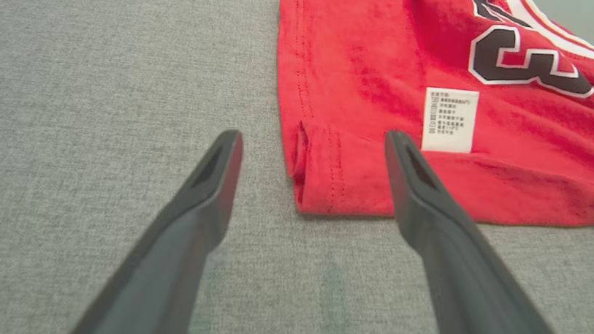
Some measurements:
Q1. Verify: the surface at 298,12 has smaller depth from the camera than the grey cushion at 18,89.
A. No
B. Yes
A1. A

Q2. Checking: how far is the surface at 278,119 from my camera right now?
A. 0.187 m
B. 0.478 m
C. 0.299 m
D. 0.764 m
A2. A

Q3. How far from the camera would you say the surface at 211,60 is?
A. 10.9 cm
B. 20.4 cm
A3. B

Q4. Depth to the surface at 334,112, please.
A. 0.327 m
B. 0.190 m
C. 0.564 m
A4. B

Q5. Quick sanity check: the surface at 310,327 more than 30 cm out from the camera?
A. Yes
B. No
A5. B

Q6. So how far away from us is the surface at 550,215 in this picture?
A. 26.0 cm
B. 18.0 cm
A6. B

